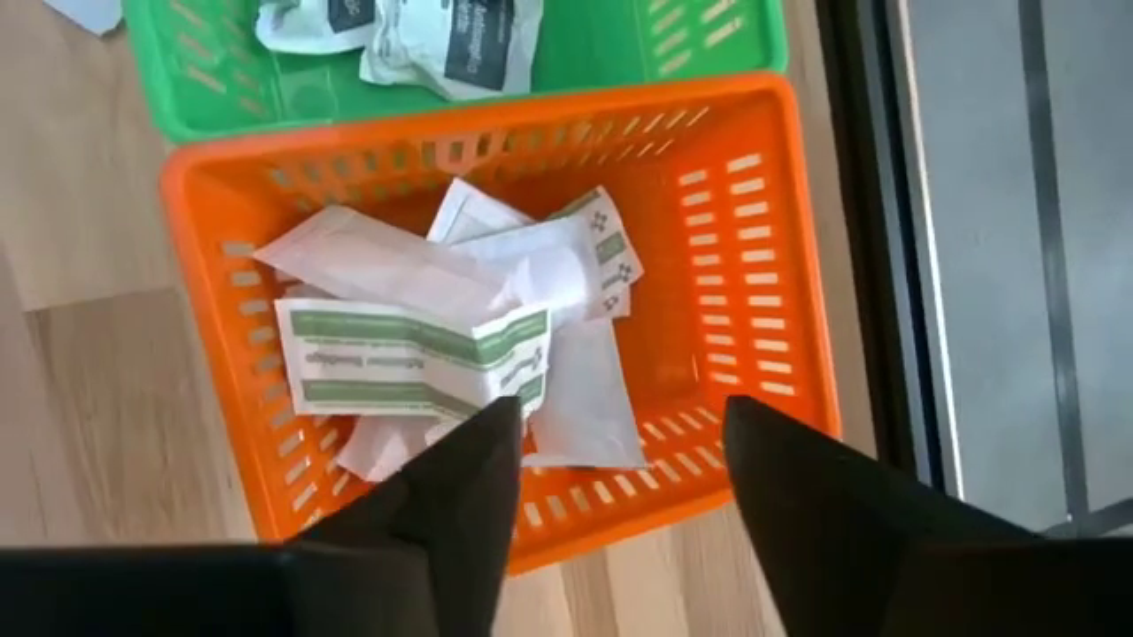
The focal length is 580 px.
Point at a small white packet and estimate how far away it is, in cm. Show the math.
Pixel: (351, 255)
Opposite edges: (285, 235), (515, 307)
Apparent size = sqrt((515 - 285)^2 + (307 - 235)^2) = 241 px
Actual size: about 6.2 cm
Depth = focal length * actual size / apparent size = 580 * 6.2 / 241 = 14.9 cm
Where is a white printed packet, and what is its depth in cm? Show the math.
Pixel: (383, 361)
Opposite edges: (285, 357), (545, 366)
Apparent size = sqrt((545 - 285)^2 + (366 - 357)^2) = 260 px
Actual size: about 6.9 cm
Depth = focal length * actual size / apparent size = 580 * 6.9 / 260 = 15.4 cm
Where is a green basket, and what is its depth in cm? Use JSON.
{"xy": [231, 89], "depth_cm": 14.6}
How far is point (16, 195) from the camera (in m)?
0.156
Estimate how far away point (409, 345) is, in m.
0.153
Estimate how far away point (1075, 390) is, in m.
1.268
